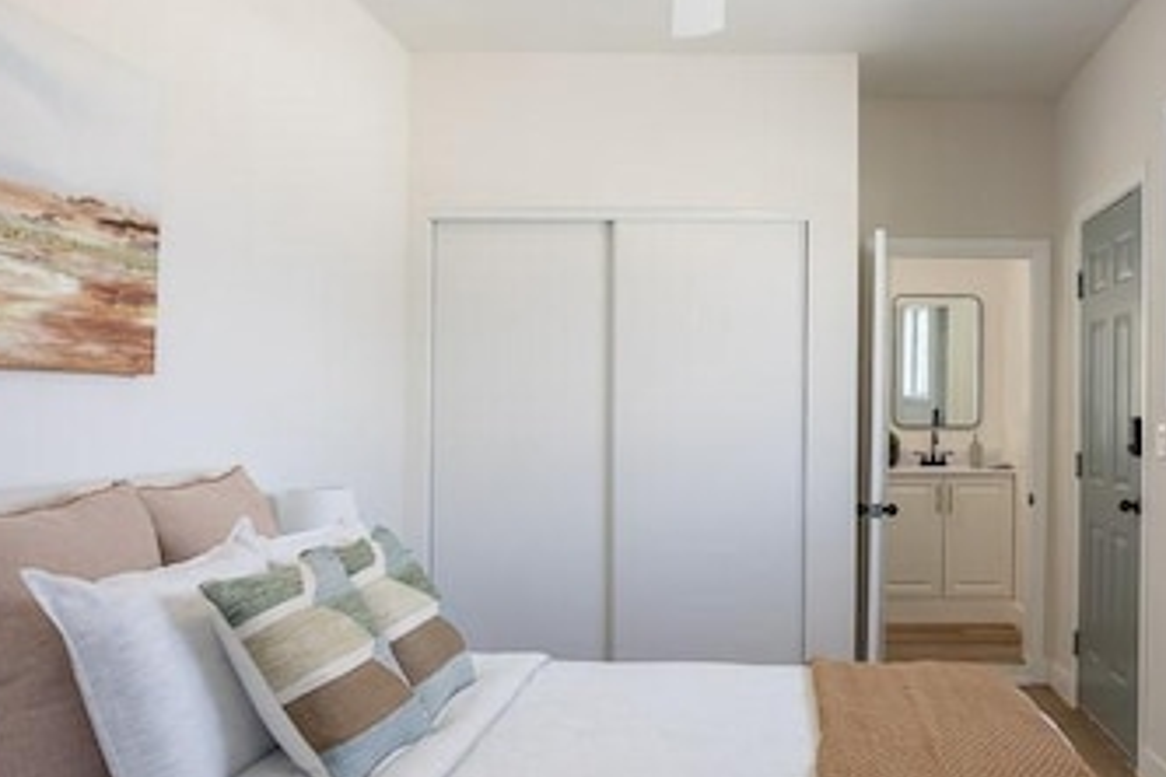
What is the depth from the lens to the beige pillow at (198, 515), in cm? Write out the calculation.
Opposite edges: (154, 534), (270, 498)
Physical size across the line of sight ≈ 25.8 cm
Size in the image = sqrt((270 - 154)^2 + (534 - 498)^2) = 121 px
Focal length ≈ 1100 px
Depth = focal length * physical size / size in the image = 1100 * 25.8 / 121 = 234.5 cm
